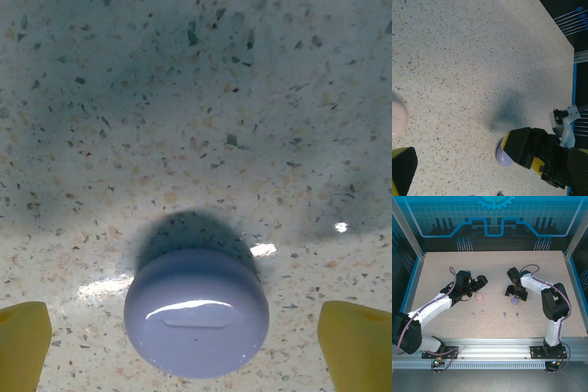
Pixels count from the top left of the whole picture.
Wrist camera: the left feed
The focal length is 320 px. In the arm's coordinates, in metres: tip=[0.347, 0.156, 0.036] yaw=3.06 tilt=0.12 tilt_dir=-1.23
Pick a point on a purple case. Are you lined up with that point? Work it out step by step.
Purple case: pixel (196, 322)
Going straight down, the gripper lands at: (184, 306)
Offset right in the picture ≈ 0.005 m
Offset up in the picture ≈ -0.007 m
Picture right, in the arm's axes = (cos(yaw), sin(yaw)) = (cos(3.06), sin(3.06)) = (-0.997, 0.082)
Picture up, in the arm's axes = (-sin(yaw), cos(yaw)) = (-0.082, -0.997)
Move = offset right × picture right + offset up × picture up = 0.005 × (-0.997, 0.082) + (-0.007) × (-0.082, -0.997) = (-0.004, 0.007) m
Target = tip + move = (0.347, 0.156) + (-0.004, 0.007) = (0.343, 0.163) m
Distance to move = √((-0.004)² + 0.007²) = 0.008 m
Lined up (within 0.02 m)? 0.008 < 0.02, so yes
